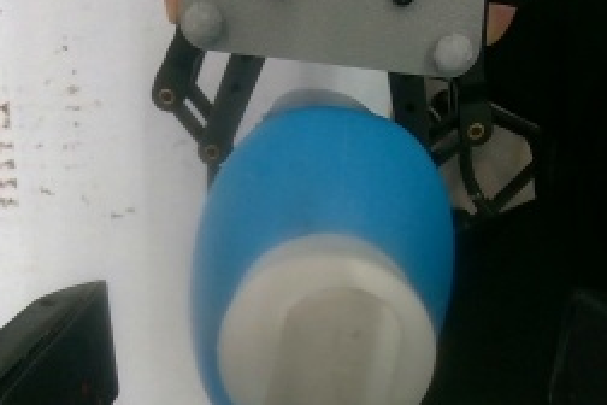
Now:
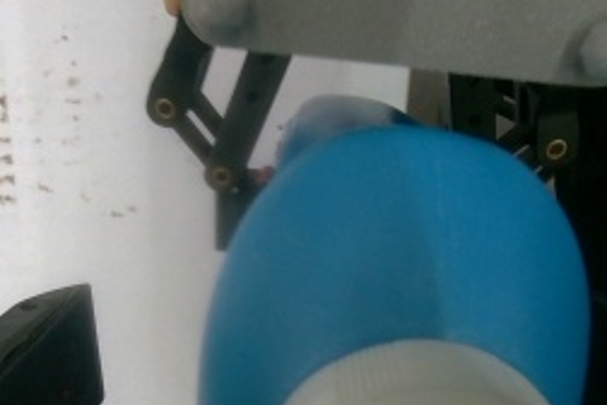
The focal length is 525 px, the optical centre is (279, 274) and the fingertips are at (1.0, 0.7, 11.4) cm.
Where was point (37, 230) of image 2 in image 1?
[39, 231]
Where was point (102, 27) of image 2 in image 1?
[101, 38]
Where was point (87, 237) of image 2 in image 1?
[88, 238]
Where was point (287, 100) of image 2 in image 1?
[265, 93]
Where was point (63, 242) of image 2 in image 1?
[65, 243]
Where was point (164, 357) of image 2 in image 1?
[164, 353]
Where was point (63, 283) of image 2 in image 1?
[74, 281]
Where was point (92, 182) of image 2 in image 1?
[93, 184]
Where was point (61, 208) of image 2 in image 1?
[62, 210]
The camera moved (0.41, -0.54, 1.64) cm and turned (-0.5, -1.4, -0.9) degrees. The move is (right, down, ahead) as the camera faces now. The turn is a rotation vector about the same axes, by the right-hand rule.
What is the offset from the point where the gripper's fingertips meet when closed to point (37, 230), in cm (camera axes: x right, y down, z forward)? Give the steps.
Match in image 1: (39, 231)
Lens distortion: small
Corrected for the turn = (39, 231) rotated by (0.5, 1.4, 0.9) degrees = (55, 223)
Disparity in x = 55 − 37 = 18 px
Pixels from centre = 55 − 279 = -224 px
Depth = (focal length × move right − pixels from centre × move ahead) ÷ disparity = (525 × 0.41 − (-224) × 1.64) ÷ 18 = (215.25 − (-367.36)) ÷ 18 = 582.61 ÷ 18 = 32.4 cm
Right of the camera = (x − centre x) × depth ÷ focal length = (37 − 279) × 32.4 ÷ 525 = -14.9 cm
Down from the camera = (y − centre y) × depth ÷ focal length = (230 − 274) × 32.4 ÷ 525 = -2.7 cm
From the fingertips = (right, down, depth) − fingertips = (-14.9, -2.7, 32.4) − (1.0, 0.7, 11.4) = (-15.9, -3.4, 21.0) cm
Is that point where the fingertips would close? no
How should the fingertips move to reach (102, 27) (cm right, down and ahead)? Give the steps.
Match in image 1: (101, 38)
Lens distortion: small
Corrected for the turn = (101, 38) rotated by (0.5, 1.4, 0.9) degrees = (118, 32)
Disparity in x = 118 − 102 = 16 px
Pixels from centre = 118 − 279 = -161 px
Depth = (focal length × move right − pixels from centre × move ahead) ÷ disparity = (525 × 0.41 − (-161) × 1.64) ÷ 16 = (215.25 − (-264.04)) ÷ 16 = 479.29 ÷ 16 = 30.0 cm
Right of the camera = (x − centre x) × depth ÷ focal length = (102 − 279) × 30.0 ÷ 525 = -10.1 cm
Down from the camera = (y − centre y) × depth ÷ focal length = (27 − 274) × 30.0 ÷ 525 = -14.1 cm
From the fingertips = (right, down, depth) − fingertips = (-10.1, -14.1, 30.0) − (1.0, 0.7, 11.4) = (-11.1, -14.8, 18.6) cm
Is that point where the fingertips would close? no
